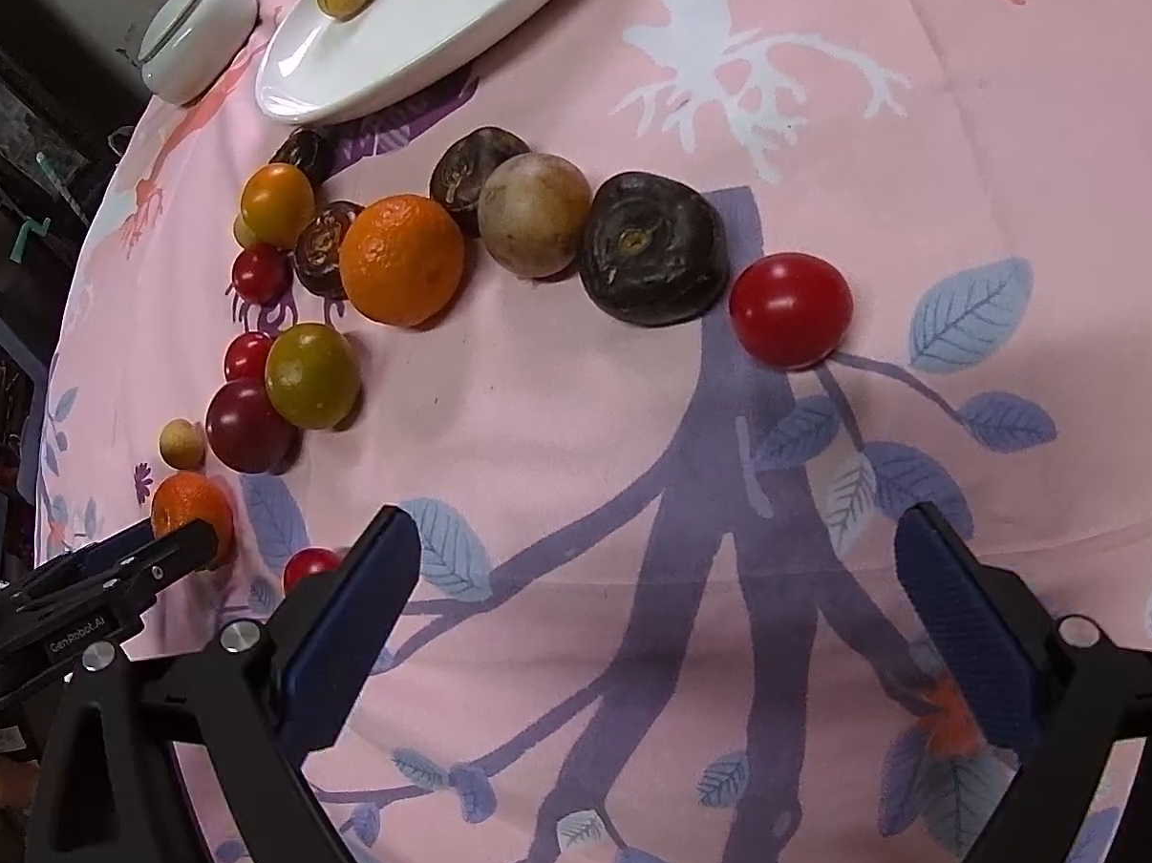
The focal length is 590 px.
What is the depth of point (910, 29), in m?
0.186
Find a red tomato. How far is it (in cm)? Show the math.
Location: (790, 307)
Opposite edges: (733, 329), (850, 290)
Size in pixels = √((850 − 733)² + (329 − 290)²) = 123 px
True size ≈ 3.3 cm
Distance from the camera = focal length × true size ÷ size in pixels = 590 × 3.3 ÷ 123 = 15.8 cm
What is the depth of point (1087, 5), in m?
0.161
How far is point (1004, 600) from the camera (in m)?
0.073
